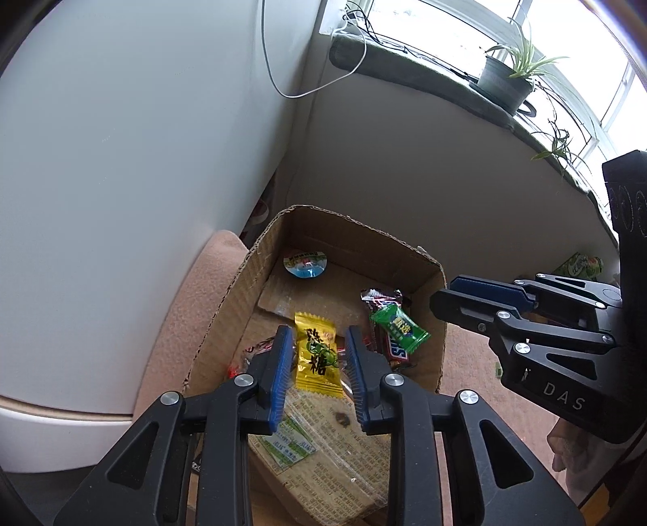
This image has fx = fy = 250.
Would shoving the cardboard box at (425, 263) leftward bring it closer to the middle of the picture?
Answer: yes
Which way should the cardboard box at (425, 263) be pushed to move it toward the middle of the photo, left or right?
Answer: left
